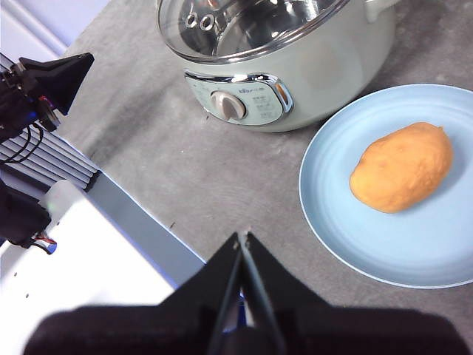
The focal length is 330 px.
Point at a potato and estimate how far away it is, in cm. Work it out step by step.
Pixel: (403, 166)
Edges: (354, 194), (449, 142)
Span in the image = sqrt((449 - 354)^2 + (194 - 142)^2) = 108 px
Physical span ≈ 8.8 cm
Depth = focal length * physical span / span in the image = 330 * 8.8 / 108 = 26.9 cm
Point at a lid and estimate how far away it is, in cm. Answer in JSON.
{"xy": [209, 31], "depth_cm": 41.3}
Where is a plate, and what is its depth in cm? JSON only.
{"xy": [417, 247], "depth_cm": 29.0}
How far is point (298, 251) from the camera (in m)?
0.34
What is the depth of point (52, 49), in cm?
129.6
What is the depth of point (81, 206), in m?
0.49
